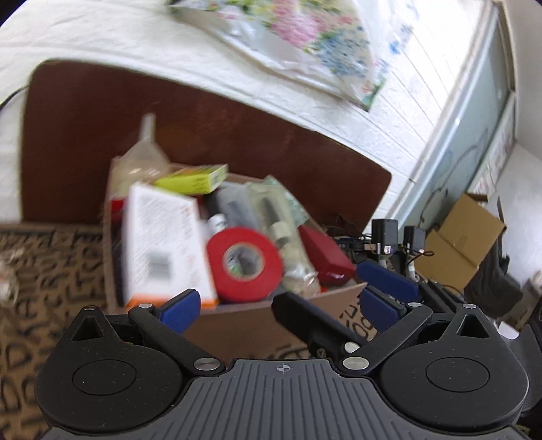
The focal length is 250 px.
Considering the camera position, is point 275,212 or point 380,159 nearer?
point 275,212

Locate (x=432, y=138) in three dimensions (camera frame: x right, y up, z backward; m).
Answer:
(0.568, 0.344, -0.787)

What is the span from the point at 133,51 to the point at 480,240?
4.988 ft

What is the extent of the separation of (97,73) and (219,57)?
0.186 m

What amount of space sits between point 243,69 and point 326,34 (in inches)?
6.09

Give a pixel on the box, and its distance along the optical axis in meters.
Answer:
[237, 325], 0.207 meters

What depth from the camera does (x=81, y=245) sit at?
28.3 cm

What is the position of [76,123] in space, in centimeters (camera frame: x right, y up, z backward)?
(-28.4, 14.8, -24.0)

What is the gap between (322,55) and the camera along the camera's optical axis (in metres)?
0.362

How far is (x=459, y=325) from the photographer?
7.0 centimetres

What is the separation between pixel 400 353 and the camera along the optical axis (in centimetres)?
6.2

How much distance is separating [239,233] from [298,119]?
32.9 cm

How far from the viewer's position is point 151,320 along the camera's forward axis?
8.0cm

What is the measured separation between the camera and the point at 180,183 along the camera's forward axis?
0.259m

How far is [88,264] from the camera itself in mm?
269

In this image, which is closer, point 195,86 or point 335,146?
point 195,86

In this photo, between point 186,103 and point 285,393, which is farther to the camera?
point 186,103

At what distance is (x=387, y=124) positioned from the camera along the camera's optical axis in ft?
2.024
